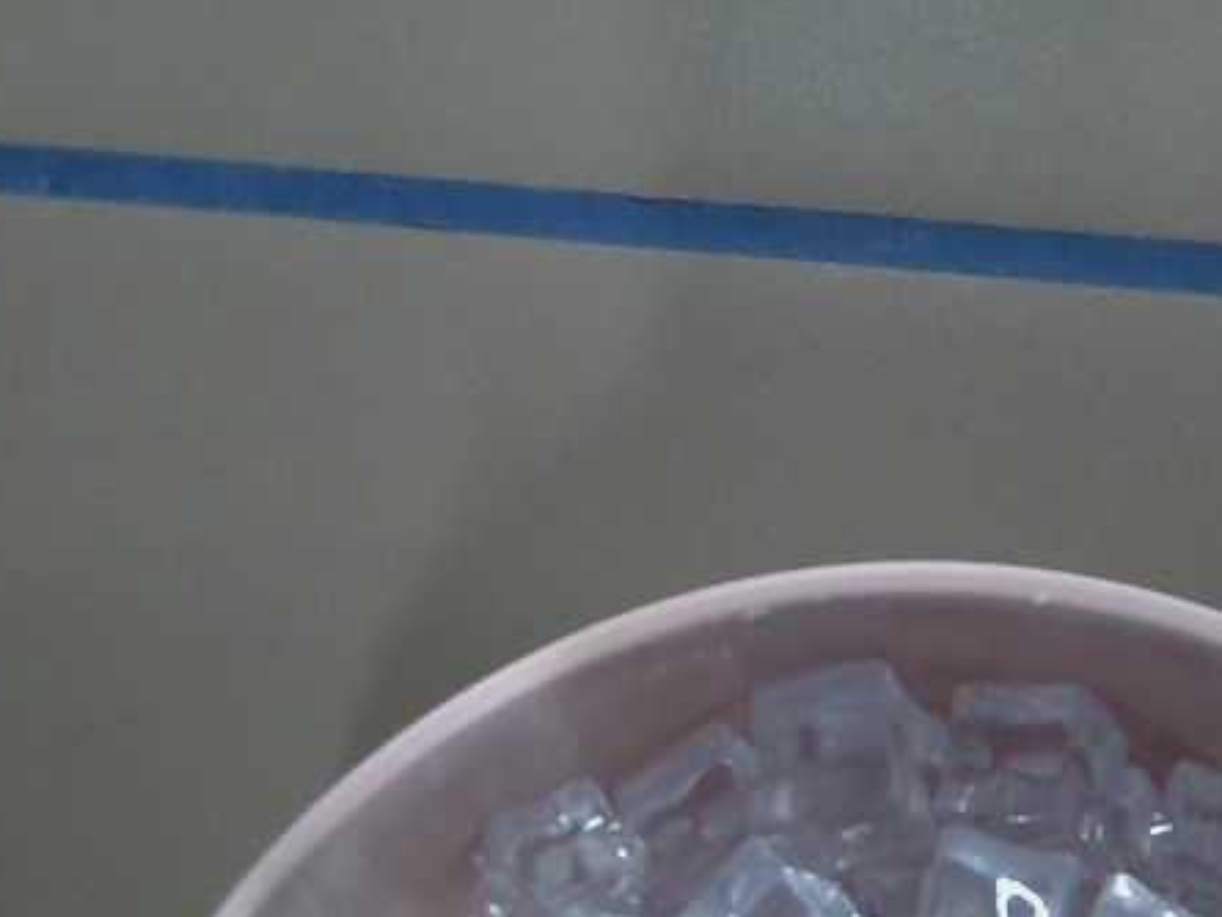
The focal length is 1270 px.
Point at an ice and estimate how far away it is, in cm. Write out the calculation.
Pixel: (562, 849)
Endpoints: (488, 900), (625, 829)
Size in pixels = sqrt((625 - 488)^2 + (900 - 829)^2) = 154 px
Real size ≈ 2.2 cm
Distance = focal length * real size / size in pixels = 1270 * 2.2 / 154 = 18.1 cm
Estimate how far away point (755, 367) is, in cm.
24.3
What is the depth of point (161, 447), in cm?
24.6
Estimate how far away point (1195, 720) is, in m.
0.178
